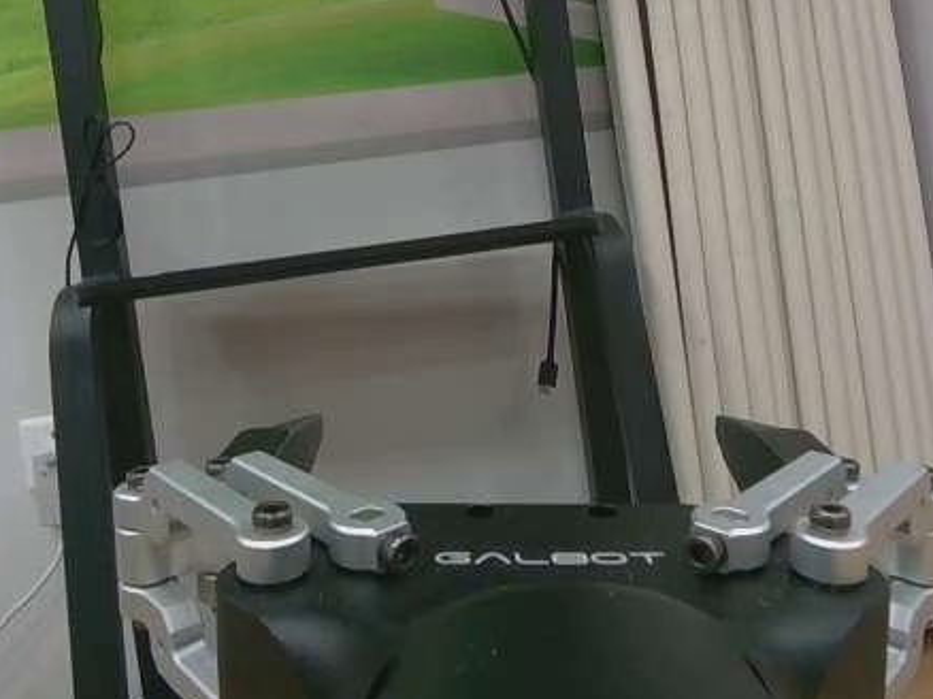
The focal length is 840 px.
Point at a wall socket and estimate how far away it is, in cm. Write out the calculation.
Location: (37, 431)
Opposite edges: (34, 419), (46, 527)
Size in the image = √((46 − 34)² + (527 − 419)²) = 109 px
Real size ≈ 12.7 cm
Depth = focal length × real size ÷ size in the image = 840 × 12.7 ÷ 109 = 97.9 cm
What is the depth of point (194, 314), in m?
1.02
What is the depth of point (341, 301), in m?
1.05
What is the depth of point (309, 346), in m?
1.05
